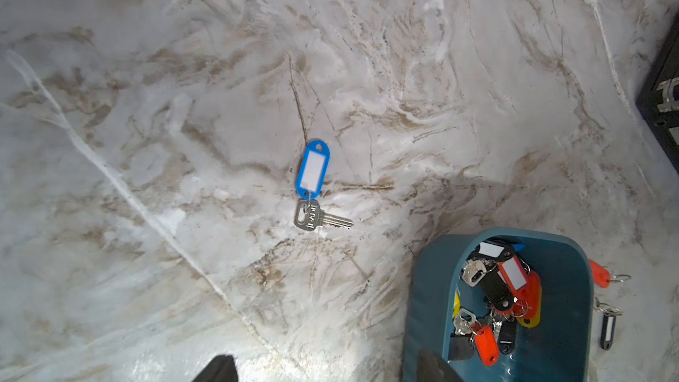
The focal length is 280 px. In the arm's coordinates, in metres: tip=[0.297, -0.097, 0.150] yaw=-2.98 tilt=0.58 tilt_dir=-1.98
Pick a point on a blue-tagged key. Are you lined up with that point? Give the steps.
Blue-tagged key: at (317, 152)
Spot straight below the gripper: (271, 278)
Offset right in the picture ~ 0.037 m
Offset up in the picture ~ 0.096 m
Picture right, in the arm's axes = (cos(yaw), sin(yaw)) = (cos(-2.98), sin(-2.98)) = (-0.987, -0.161)
Picture up, in the arm's axes = (-sin(yaw), cos(yaw)) = (0.161, -0.987)
Move = offset right * picture right + offset up * picture up = 0.037 * (-0.987, -0.161) + 0.096 * (0.161, -0.987) = (-0.021, -0.101) m
Goal = tip + move = (0.297, -0.097) + (-0.021, -0.101) = (0.276, -0.198) m
Distance to move = sqrt((-0.021)**2 + (-0.101)**2) = 0.103 m
Lined up (within 0.02 m)? 0.103 >= 0.02, so no
